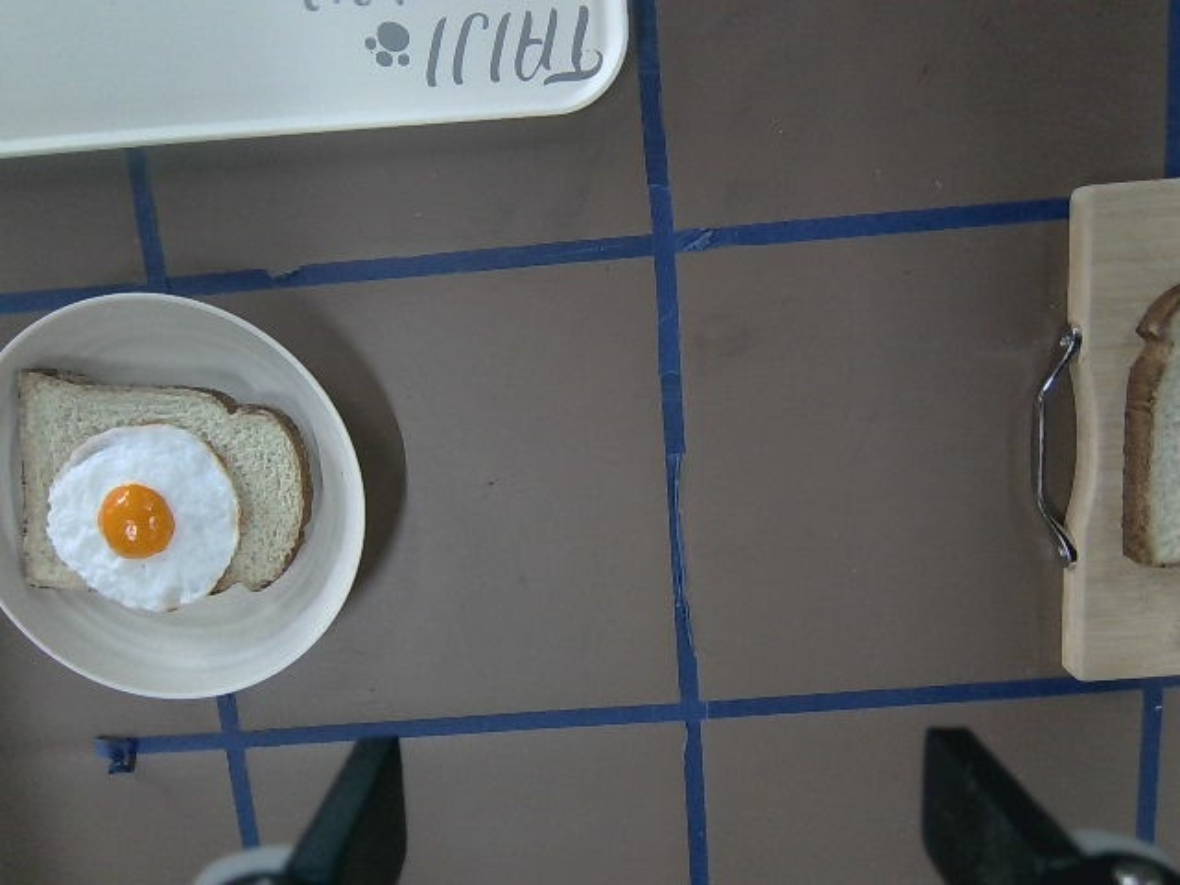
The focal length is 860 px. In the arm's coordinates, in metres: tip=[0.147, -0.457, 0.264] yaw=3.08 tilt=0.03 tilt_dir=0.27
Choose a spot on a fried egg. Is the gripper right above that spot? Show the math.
Fried egg: at (141, 498)
Going straight down, the gripper lands at: (634, 493)
Gap right in the picture: about -0.232 m
Gap up in the picture: about 0.007 m
Picture right, in the arm's axes = (cos(yaw), sin(yaw)) = (cos(3.08), sin(3.08)) = (-0.998, 0.062)
Picture up, in the arm's axes = (-sin(yaw), cos(yaw)) = (-0.062, -0.998)
Move = gap right * picture right + gap up * picture up = -0.232 * (-0.998, 0.062) + 0.007 * (-0.062, -0.998) = (0.231, -0.021) m
New position = tip + move = (0.147, -0.457) + (0.231, -0.021) = (0.378, -0.478) m
Length of the move = sqrt(0.231^2 + (-0.021)^2) = 0.232 m
Lined up (within 0.02 m)? 0.232 >= 0.02, so no
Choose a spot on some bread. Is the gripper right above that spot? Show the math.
Bread: at (1153, 386)
Going straight down, the gripper lands at: (634, 493)
Gap right in the picture: about 0.233 m
Gap up in the picture: about 0.050 m
Picture right, in the arm's axes = (cos(yaw), sin(yaw)) = (cos(3.08), sin(3.08)) = (-0.998, 0.062)
Picture up, in the arm's axes = (-sin(yaw), cos(yaw)) = (-0.062, -0.998)
Move = gap right * picture right + gap up * picture up = 0.233 * (-0.998, 0.062) + 0.050 * (-0.062, -0.998) = (-0.236, -0.035) m
New position = tip + move = (0.147, -0.457) + (-0.236, -0.035) = (-0.089, -0.492) m
Length of the move = sqrt((-0.236)^2 + (-0.035)^2) = 0.239 m
Lined up (within 0.02 m)? 0.239 >= 0.02, so no
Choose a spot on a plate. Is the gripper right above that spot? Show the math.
Plate: at (214, 646)
Going straight down, the gripper lands at: (634, 493)
Gap right in the picture: about -0.215 m
Gap up in the picture: about -0.074 m
Picture right, in the arm's axes = (cos(yaw), sin(yaw)) = (cos(3.08), sin(3.08)) = (-0.998, 0.062)
Picture up, in the arm's axes = (-sin(yaw), cos(yaw)) = (-0.062, -0.998)
Move = gap right * picture right + gap up * picture up = -0.215 * (-0.998, 0.062) + (-0.074) * (-0.062, -0.998) = (0.219, 0.061) m
New position = tip + move = (0.147, -0.457) + (0.219, 0.061) = (0.366, -0.396) m
Length of the move = sqrt(0.219^2 + 0.061^2) = 0.227 m
Lined up (within 0.02 m)? 0.227 >= 0.02, so no
